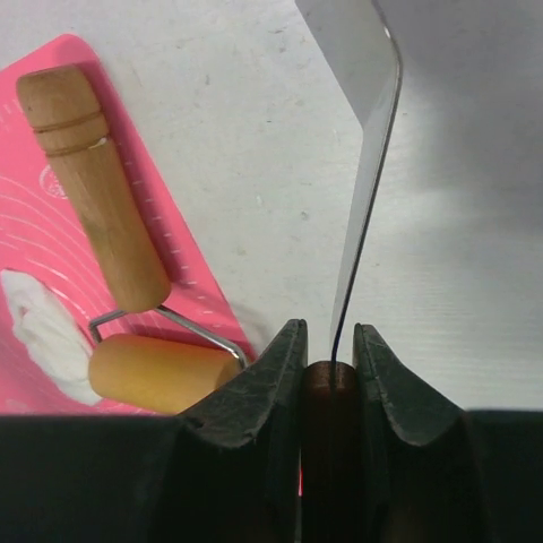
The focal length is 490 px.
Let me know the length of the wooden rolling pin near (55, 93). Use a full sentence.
From one end to the other, the wooden rolling pin near (55, 93) is roughly 11.5 cm.
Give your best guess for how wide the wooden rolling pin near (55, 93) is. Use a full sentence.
Side to side, the width of the wooden rolling pin near (55, 93) is about 2.6 cm.
